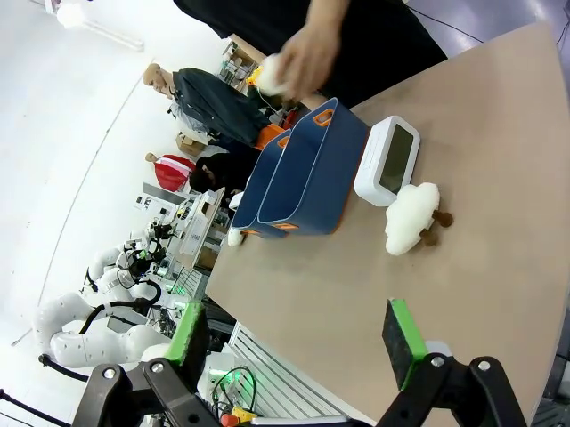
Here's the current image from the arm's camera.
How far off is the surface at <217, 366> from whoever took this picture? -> 105.2 centimetres
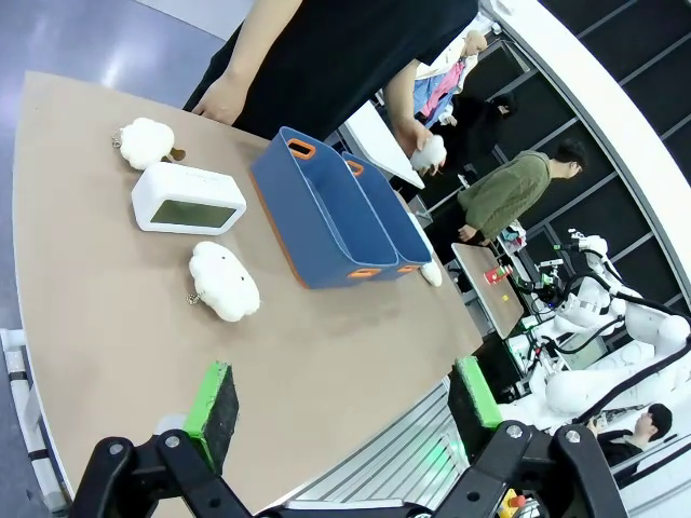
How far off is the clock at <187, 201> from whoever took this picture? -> 40.8 centimetres
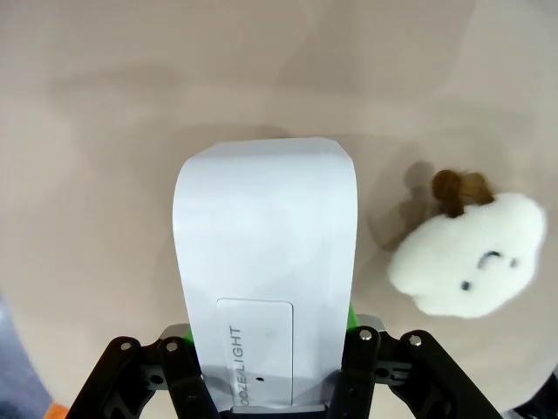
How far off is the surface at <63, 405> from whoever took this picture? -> 24.1 centimetres
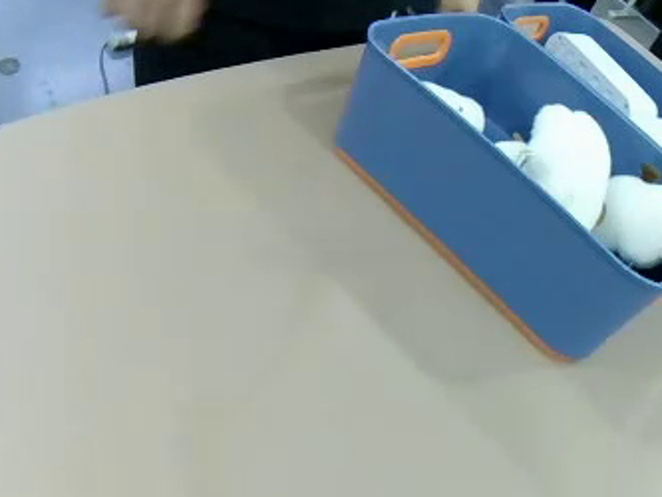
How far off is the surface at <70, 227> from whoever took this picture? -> 40.6 centimetres
